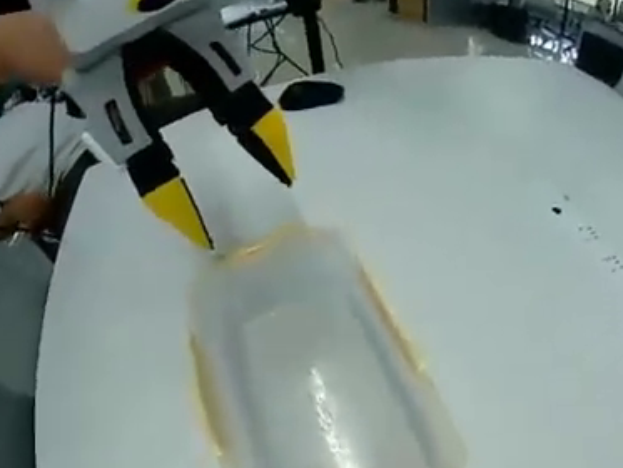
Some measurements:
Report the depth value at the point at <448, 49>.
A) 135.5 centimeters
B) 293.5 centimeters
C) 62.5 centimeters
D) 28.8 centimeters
B
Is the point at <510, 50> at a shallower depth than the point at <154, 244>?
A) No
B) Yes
A
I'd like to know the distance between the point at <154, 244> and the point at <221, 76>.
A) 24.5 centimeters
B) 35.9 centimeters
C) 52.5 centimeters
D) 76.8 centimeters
A
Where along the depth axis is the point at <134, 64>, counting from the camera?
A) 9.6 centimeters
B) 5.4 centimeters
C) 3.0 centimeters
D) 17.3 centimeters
D
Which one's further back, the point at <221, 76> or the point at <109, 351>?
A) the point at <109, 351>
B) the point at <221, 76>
A
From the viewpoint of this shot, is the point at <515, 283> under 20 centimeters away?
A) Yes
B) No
B
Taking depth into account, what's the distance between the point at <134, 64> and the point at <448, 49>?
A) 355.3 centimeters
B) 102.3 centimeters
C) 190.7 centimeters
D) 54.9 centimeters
A
